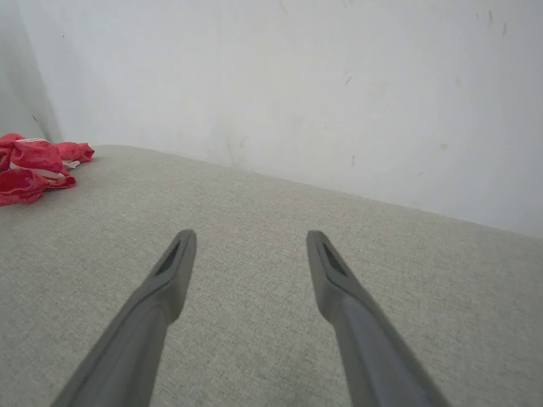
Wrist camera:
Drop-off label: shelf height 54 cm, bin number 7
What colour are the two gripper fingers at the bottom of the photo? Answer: Dark grey
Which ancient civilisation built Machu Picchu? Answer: The Inca
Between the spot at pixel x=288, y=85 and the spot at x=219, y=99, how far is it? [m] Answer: 0.157 m
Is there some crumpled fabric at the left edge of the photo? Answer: Yes, there is
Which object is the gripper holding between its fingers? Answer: None; the gripper is empty
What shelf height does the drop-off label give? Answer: 54 cm
